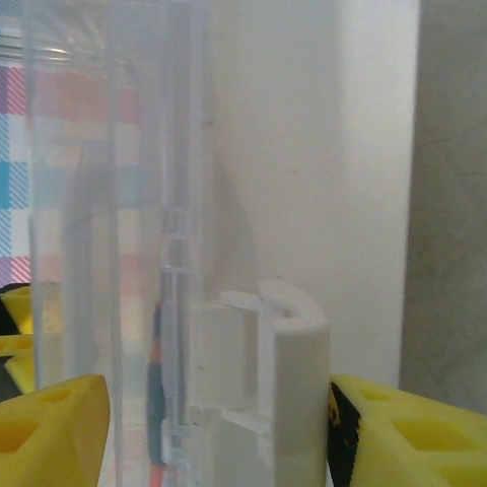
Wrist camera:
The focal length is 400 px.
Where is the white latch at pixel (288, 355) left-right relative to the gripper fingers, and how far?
Right: 1.5 centimeters
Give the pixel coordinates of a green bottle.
I can't answer that: there isn't a green bottle in the photo.
